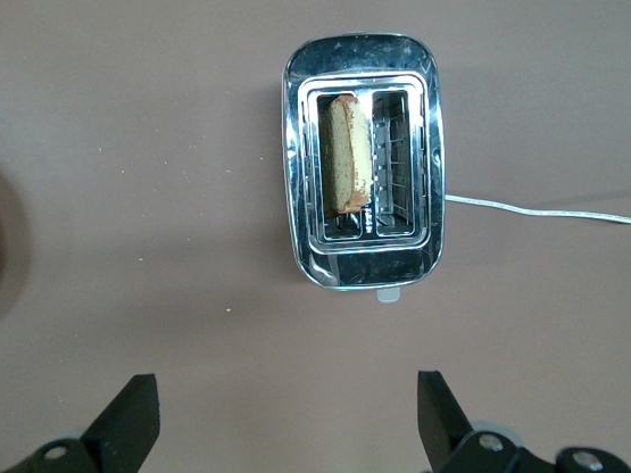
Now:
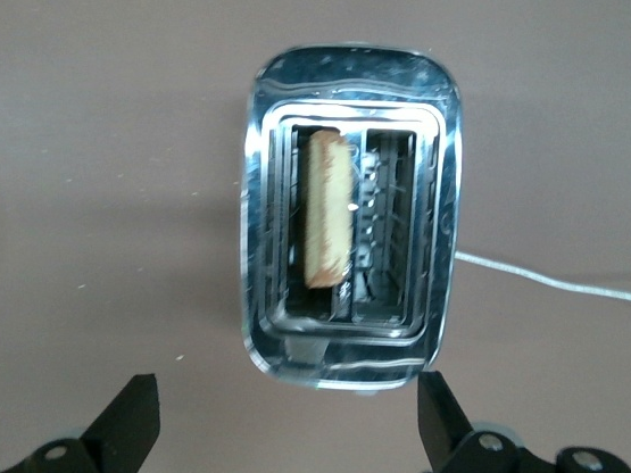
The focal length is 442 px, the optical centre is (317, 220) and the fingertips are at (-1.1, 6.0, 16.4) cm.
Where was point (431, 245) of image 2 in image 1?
[427, 173]
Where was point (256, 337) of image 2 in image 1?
[306, 257]
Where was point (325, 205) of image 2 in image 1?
[352, 144]
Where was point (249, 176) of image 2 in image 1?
[290, 136]
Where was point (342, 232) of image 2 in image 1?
[366, 162]
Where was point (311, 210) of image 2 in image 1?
[339, 154]
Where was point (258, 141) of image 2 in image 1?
[294, 110]
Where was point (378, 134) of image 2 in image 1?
[378, 99]
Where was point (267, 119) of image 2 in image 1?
[299, 93]
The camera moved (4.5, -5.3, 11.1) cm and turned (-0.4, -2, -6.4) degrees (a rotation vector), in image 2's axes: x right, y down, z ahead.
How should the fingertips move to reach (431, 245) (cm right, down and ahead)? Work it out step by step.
Same point in image 1: (427, 173)
Lens distortion: small
With the camera's turn undone = (427, 173) rotated by (0.4, 2, 6.4) degrees = (448, 183)
Disparity in y = 183 - 245 = -62 px
Pixels from centre = 183 - 220 = -37 px
Depth = (focal length · move down - pixels from centre · move ahead) / disparity = (442 · (-5.3) - (-37) · 11.1) / (-62) = (-2342.6 - (-410.7)) / (-62) = -1931.9 / (-62) = 31.2 cm
Right of the camera = (x - centre x) · depth / focal length = (431 - 317) · 31.2 / 442 = 8.0 cm
Down from the camera = (y - centre y) · depth / focal length = (245 - 220) · 31.2 / 442 = 1.8 cm
Offset = (right, down, depth) - fingertips = (8.0, 1.8, 31.2) - (-1.1, 6.0, 16.4) = (9.1, -4.2, 14.8) cm
If I closed now, would that point be between the fingertips? no
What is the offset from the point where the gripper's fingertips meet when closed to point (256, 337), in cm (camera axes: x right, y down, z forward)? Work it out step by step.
Same point in image 1: (306, 257)
Lens distortion: small
With the camera's turn undone = (306, 257) rotated by (0.4, 2, 6.4) degrees = (318, 253)
Disparity in y = 253 - 337 = -84 px
Pixels from centre = 253 - 220 = 33 px
Depth = (focal length · move down - pixels from centre · move ahead) / disparity = (442 · (-5.3) - 33 · 11.1) / (-84) = (-2342.6 - 366.3) / (-84) = -2708.9 / (-84) = 32.2 cm
Right of the camera = (x - centre x) · depth / focal length = (256 - 317) · 32.2 / 442 = -4.4 cm
Down from the camera = (y - centre y) · depth / focal length = (337 - 220) · 32.2 / 442 = 8.5 cm
Offset = (right, down, depth) - fingertips = (-4.4, 8.5, 32.2) - (-1.1, 6.0, 16.4) = (-3.3, 2.5, 15.8) cm
If I closed now, would that point be between the fingertips? no
